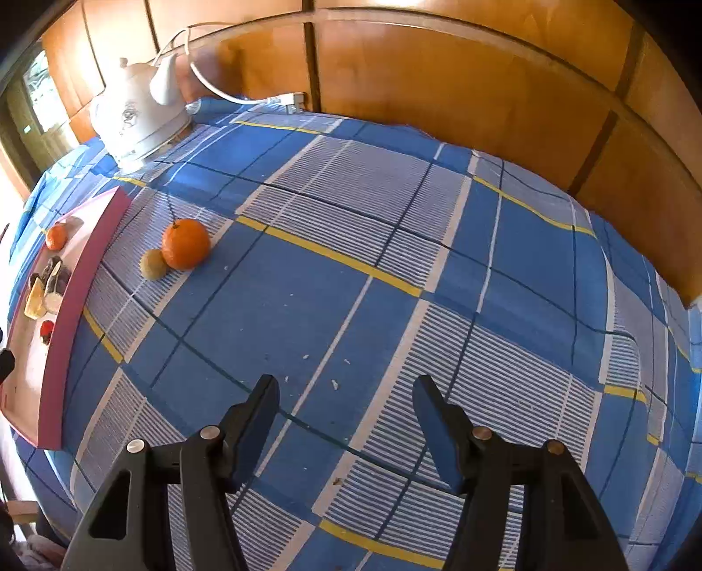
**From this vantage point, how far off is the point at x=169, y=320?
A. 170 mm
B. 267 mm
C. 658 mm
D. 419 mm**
A

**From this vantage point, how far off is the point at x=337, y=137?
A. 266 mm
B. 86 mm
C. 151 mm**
A

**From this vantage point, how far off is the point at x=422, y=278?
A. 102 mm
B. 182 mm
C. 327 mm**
B

